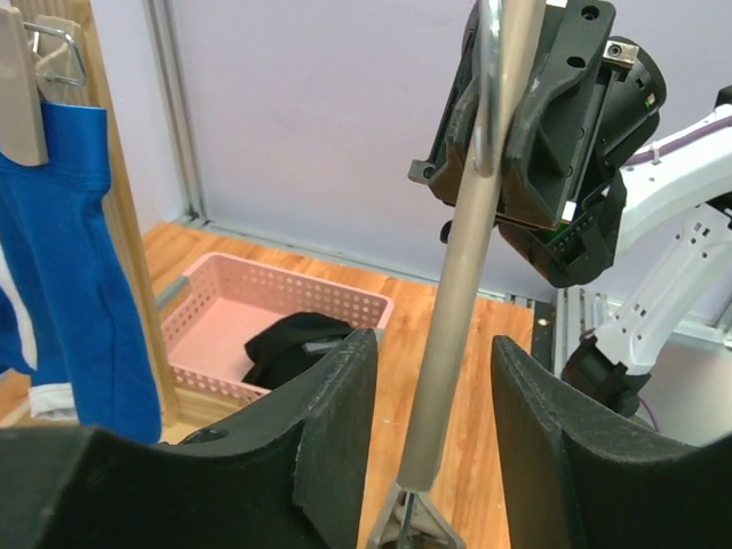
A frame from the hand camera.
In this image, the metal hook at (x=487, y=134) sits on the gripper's right.
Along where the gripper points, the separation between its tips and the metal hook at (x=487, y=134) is 4.1 centimeters.
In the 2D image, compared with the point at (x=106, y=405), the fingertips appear higher.
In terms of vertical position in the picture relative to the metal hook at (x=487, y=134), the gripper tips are further down.
